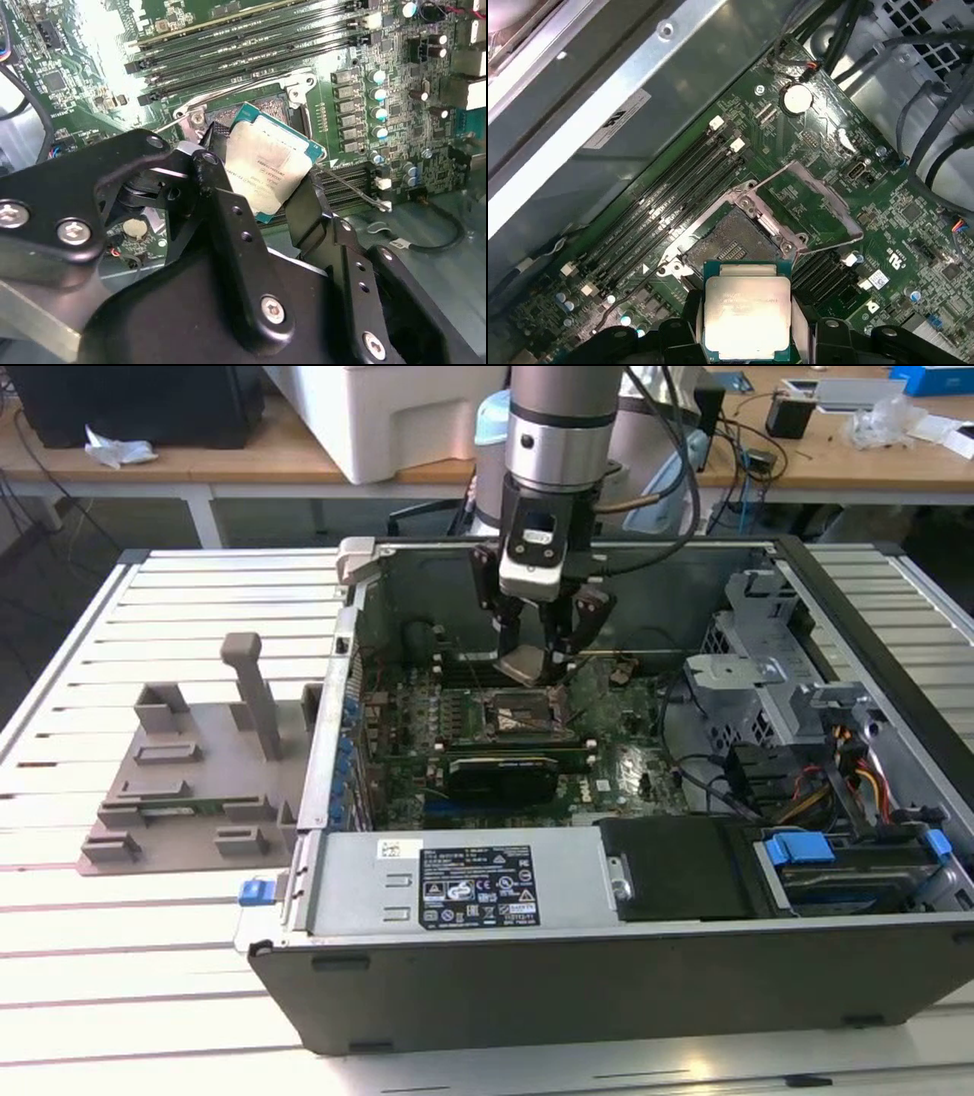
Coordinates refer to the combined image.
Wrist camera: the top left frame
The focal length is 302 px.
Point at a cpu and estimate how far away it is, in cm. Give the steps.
Position in the image: (269, 167)
Edge pixels: (229, 130), (296, 188)
Span in the image = √((296 - 229)² + (188 - 130)²) = 89 px
Actual span ≈ 4.4 cm
Distance from the camera = focal length × actual span / span in the image = 302 × 4.4 / 89 = 14.9 cm
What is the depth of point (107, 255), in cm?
28.9
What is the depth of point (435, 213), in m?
0.235
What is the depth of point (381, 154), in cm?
23.2
